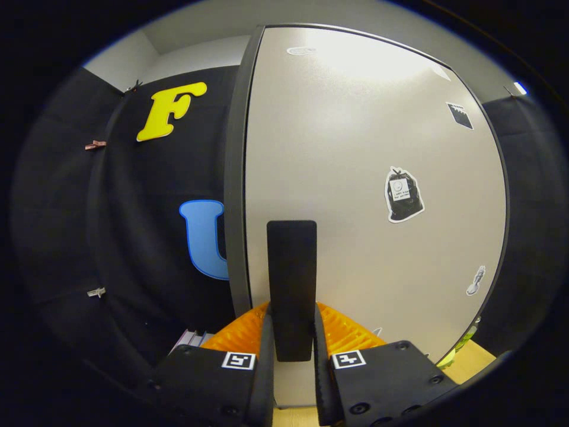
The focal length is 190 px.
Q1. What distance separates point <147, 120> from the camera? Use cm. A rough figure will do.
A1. Approx. 53 centimetres.

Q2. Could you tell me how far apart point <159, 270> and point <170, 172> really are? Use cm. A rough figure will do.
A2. Approx. 38 centimetres.

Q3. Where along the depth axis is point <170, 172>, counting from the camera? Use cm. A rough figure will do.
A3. Approx. 56 centimetres.

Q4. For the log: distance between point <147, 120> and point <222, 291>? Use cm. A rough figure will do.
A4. Approx. 80 centimetres.

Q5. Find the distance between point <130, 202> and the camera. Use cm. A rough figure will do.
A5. Approx. 53 centimetres.

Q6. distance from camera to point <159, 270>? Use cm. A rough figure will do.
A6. Approx. 54 centimetres.

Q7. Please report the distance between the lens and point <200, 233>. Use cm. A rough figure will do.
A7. Approx. 58 centimetres.

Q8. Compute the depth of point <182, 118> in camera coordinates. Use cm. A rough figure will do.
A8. Approx. 55 centimetres.

